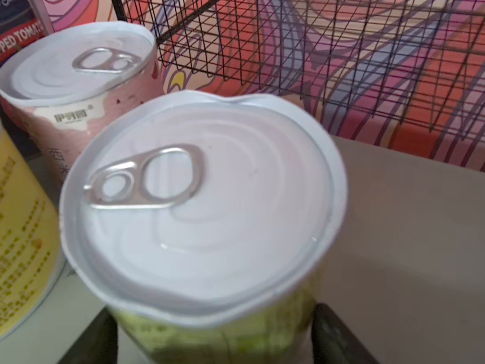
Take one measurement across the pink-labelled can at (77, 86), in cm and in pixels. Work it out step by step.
Actual span ≈ 7.2 cm
Edges: (25, 127), (150, 32)
Span in pixels = √((150 - 25)² + (127 - 32)²) = 157 px
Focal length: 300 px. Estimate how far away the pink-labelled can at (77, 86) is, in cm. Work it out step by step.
Distance from the camera = focal length · actual span / span in pixels = 300 · 7.2 / 157 = 13.8 cm
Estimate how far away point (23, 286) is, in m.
0.119
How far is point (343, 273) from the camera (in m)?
0.120
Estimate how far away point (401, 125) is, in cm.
34.6
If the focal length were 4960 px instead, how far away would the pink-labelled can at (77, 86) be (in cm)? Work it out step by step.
Distance from the camera = focal length · actual span / span in pixels = 4960 · 7.2 / 157 = 227.5 cm
